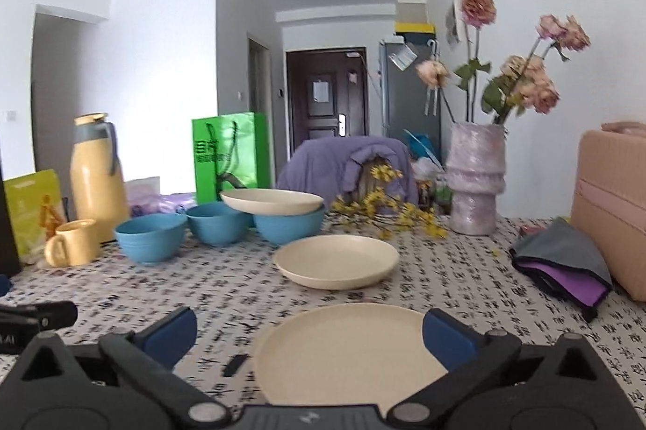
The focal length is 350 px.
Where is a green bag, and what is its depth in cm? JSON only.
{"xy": [228, 158], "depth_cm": 79.4}
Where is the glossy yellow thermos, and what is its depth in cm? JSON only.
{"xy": [97, 178], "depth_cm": 69.9}
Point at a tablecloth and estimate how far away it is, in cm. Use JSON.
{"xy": [473, 302], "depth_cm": 42.6}
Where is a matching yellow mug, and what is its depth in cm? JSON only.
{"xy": [71, 248], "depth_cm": 58.7}
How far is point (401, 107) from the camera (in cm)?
307.2
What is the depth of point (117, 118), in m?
3.116
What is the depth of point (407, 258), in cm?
59.4
